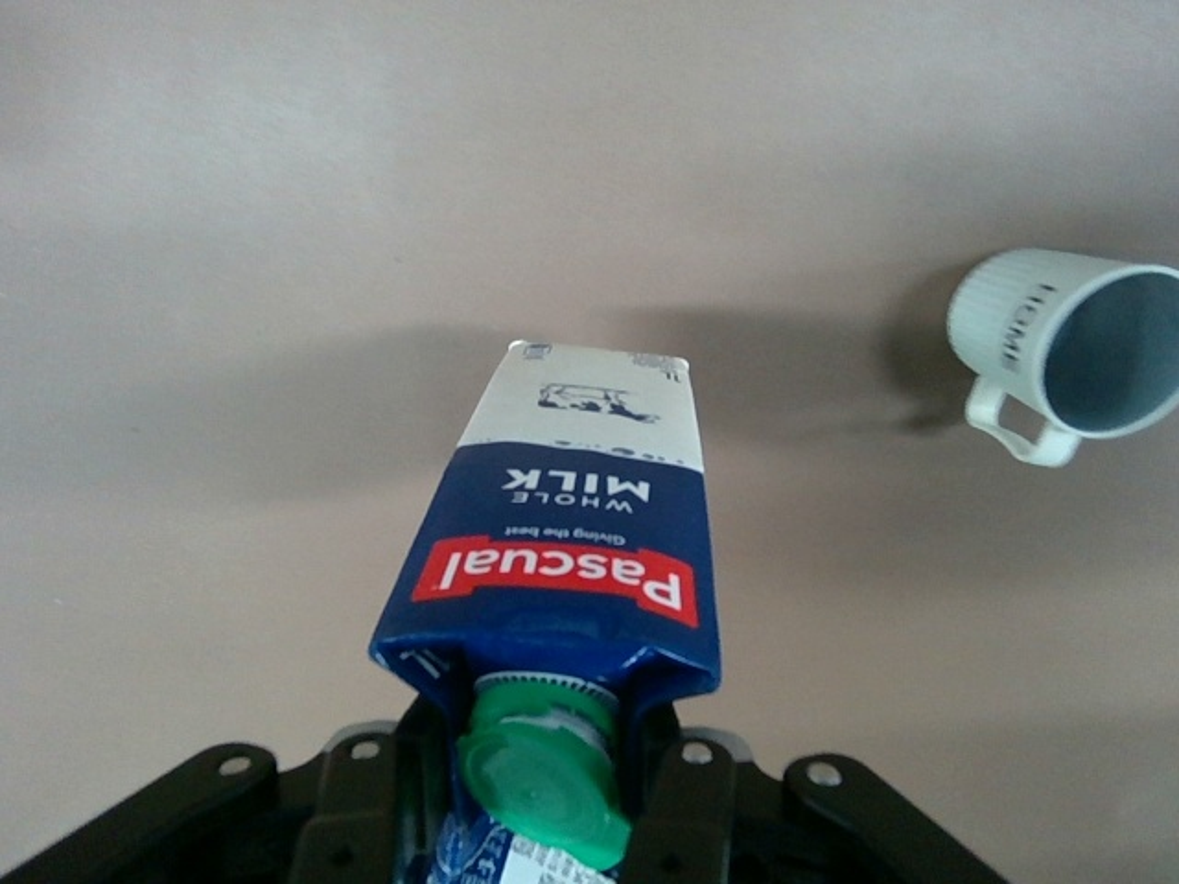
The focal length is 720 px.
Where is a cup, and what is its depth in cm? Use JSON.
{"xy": [1045, 348], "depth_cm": 34.0}
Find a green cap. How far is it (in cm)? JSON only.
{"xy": [535, 750], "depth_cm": 11.7}
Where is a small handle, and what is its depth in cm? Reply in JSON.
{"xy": [1054, 450], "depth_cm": 37.5}
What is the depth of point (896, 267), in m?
0.409
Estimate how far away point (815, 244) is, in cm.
40.3
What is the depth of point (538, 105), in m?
0.375
